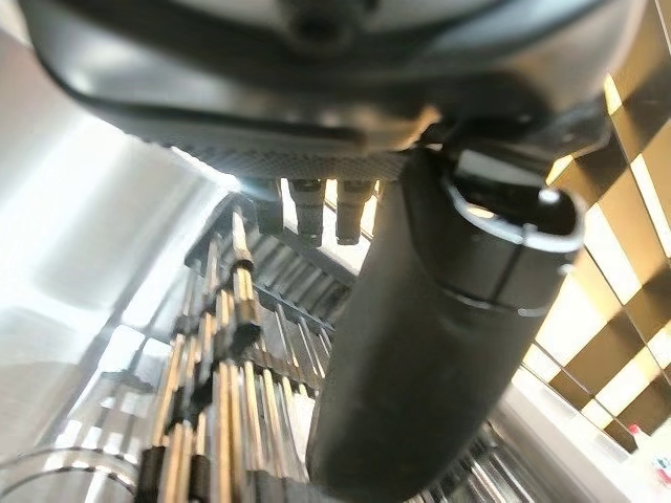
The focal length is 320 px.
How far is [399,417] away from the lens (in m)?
0.07

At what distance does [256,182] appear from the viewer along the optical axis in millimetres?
77

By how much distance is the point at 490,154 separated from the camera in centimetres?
5.1

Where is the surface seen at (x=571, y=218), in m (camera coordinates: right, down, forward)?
(0.034, -0.008, 0.049)

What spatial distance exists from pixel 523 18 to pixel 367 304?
4.9cm

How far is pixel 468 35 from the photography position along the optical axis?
41 millimetres

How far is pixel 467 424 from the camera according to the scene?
0.212ft

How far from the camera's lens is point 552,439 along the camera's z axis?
0.724 ft

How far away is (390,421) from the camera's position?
0.223 ft

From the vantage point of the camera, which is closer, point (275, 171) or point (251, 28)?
point (251, 28)

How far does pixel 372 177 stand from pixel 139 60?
0.04m

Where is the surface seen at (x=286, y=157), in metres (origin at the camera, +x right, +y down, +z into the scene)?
(-0.013, -0.023, 0.066)

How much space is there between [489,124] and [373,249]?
2.8 cm

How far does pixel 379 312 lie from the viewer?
2.41 inches

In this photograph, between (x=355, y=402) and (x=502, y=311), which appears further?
(x=355, y=402)

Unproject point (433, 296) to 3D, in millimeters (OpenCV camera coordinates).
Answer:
(14, 5, 52)

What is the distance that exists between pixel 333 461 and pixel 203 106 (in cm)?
8.6

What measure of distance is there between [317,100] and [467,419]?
0.06 m

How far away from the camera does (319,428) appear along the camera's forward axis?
0.288 ft

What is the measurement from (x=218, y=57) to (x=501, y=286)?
52 mm

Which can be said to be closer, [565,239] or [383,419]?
[565,239]
